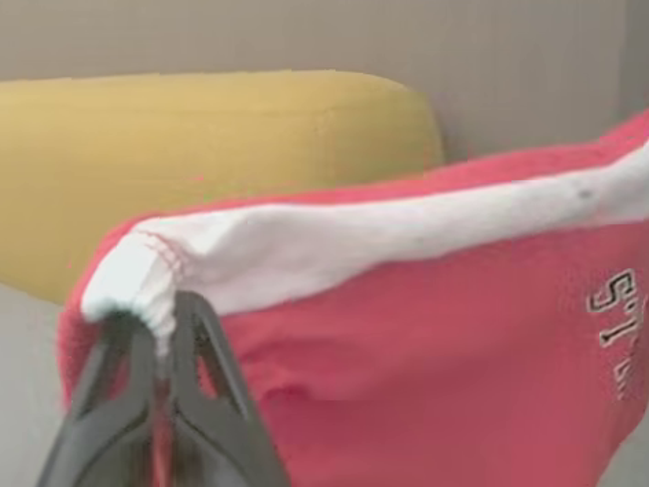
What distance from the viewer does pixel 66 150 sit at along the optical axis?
3.282ft

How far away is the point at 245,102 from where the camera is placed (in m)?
0.836

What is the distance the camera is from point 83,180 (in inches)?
38.56

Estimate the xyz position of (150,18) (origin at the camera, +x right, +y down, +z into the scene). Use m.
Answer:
(-0.327, -0.431, 1.257)

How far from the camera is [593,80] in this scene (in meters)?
0.877

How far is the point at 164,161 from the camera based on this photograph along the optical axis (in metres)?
0.875

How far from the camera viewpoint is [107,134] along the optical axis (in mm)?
948

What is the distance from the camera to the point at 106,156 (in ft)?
3.092

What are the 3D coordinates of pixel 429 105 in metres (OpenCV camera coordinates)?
(0.139, -0.190, 0.991)

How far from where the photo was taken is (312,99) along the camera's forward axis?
0.811 metres

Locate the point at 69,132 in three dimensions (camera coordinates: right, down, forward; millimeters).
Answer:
(-394, -176, 1003)

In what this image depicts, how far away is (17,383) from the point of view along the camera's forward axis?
0.734m

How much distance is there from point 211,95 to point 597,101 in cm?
45.9
